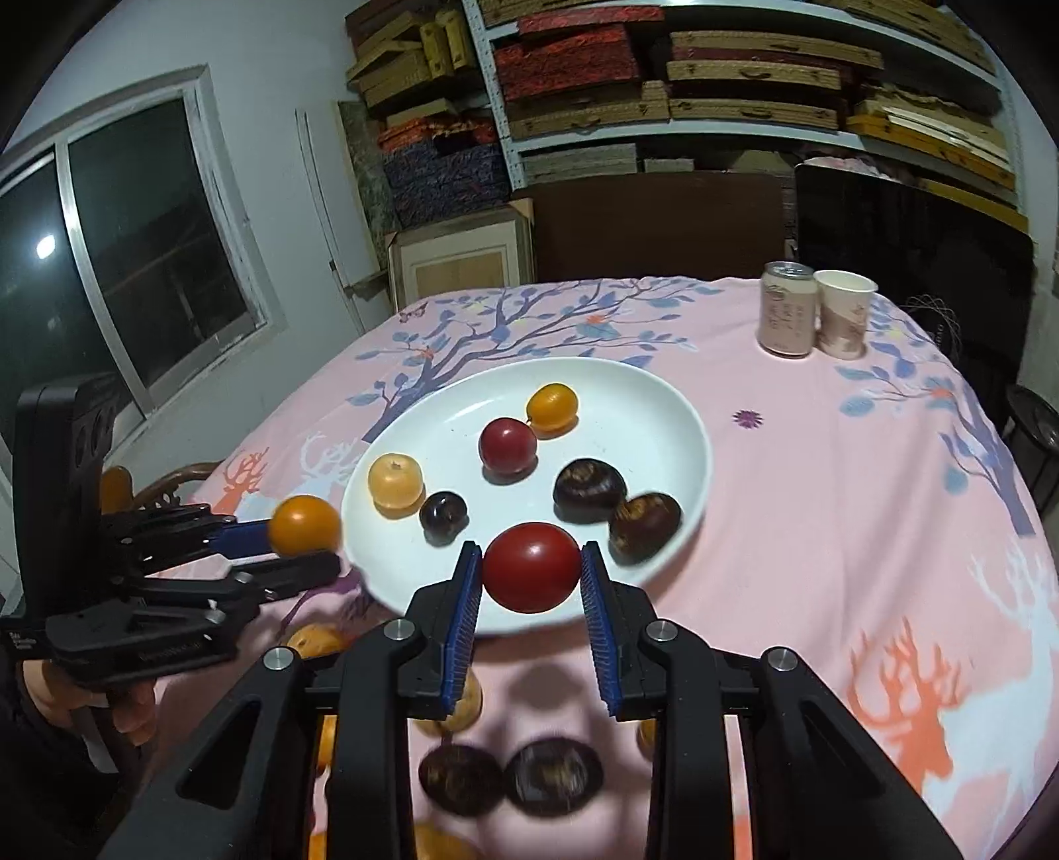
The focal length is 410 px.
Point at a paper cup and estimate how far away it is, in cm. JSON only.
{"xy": [847, 294], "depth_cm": 28.9}
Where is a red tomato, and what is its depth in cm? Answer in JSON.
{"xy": [531, 565], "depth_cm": 11.7}
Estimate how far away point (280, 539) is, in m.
0.160
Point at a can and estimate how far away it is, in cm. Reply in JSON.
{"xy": [785, 329], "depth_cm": 34.2}
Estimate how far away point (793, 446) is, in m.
0.266
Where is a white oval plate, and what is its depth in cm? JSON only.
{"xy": [634, 422], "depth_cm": 30.6}
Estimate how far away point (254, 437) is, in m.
0.438
